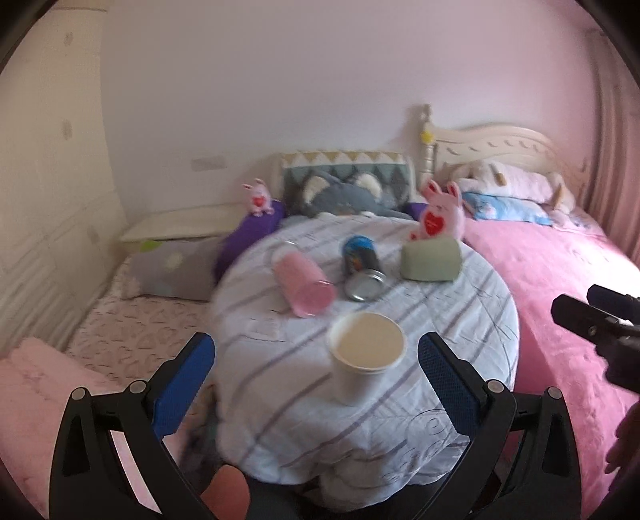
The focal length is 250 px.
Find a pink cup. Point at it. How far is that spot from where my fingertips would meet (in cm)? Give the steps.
Where the fingertips would meet: at (314, 327), depth ≈ 13.1 cm
Pink cup: at (304, 282), depth ≈ 32.8 cm
Forward = object depth − fingertip depth = 32.8 − 13.1 = 19.7 cm
Right of the fingertips ≈ -1.3 cm
Down from the fingertips ≈ -0.9 cm
Total distance = √(forward² + right² + down²) = √(19.7² + (-1.3)² + (-0.9)²) = 19.8 cm
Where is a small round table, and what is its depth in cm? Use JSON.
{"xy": [460, 320], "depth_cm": 31.8}
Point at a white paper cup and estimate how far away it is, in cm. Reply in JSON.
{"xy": [366, 362], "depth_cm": 19.4}
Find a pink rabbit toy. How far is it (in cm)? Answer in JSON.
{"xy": [440, 212], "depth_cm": 46.9}
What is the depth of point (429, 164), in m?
1.19
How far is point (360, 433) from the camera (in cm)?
21.3
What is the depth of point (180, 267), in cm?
101.2
